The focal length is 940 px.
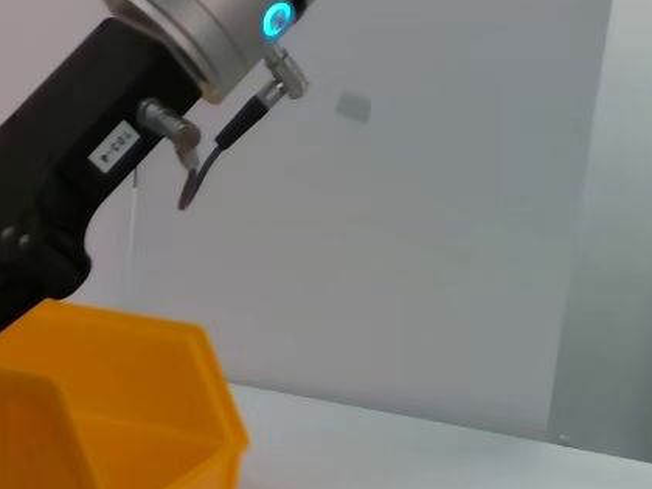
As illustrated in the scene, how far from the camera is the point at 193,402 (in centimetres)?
52.0

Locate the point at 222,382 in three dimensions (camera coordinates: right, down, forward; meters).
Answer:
(-0.057, 0.077, 0.523)

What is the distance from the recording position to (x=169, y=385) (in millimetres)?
523

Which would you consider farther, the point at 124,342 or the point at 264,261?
the point at 264,261

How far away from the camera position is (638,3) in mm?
2435

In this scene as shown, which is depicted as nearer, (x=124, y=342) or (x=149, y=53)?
(x=149, y=53)

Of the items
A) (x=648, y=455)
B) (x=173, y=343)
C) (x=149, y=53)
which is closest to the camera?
(x=149, y=53)

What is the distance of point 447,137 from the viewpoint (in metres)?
0.809

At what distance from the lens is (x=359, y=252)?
83.5 cm

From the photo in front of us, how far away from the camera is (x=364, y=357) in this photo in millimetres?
840

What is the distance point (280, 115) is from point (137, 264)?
0.196 meters

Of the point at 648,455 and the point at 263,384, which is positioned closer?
the point at 263,384

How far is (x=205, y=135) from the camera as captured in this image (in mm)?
861

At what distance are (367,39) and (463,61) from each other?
8.5 centimetres

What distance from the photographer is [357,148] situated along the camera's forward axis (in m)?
0.829

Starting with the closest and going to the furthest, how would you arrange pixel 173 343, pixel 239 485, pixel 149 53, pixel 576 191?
1. pixel 149 53
2. pixel 173 343
3. pixel 239 485
4. pixel 576 191

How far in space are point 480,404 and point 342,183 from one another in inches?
8.99

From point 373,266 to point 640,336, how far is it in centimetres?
184.4

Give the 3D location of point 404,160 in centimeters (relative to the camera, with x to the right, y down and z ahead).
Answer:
(6.8, -7.3, 81.9)

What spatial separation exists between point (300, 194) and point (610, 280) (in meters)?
1.830

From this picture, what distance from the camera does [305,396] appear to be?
854 millimetres

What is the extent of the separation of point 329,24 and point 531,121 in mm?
194

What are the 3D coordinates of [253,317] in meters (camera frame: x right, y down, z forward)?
(-0.066, 0.067, 0.864)
